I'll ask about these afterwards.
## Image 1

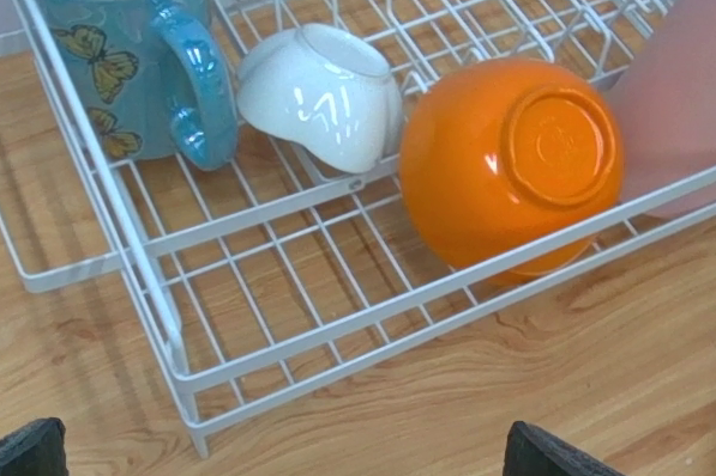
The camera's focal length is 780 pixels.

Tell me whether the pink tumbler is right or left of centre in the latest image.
right

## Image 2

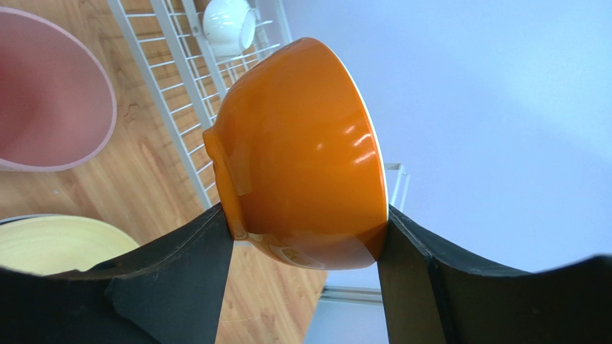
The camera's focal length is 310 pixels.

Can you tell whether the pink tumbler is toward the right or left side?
left

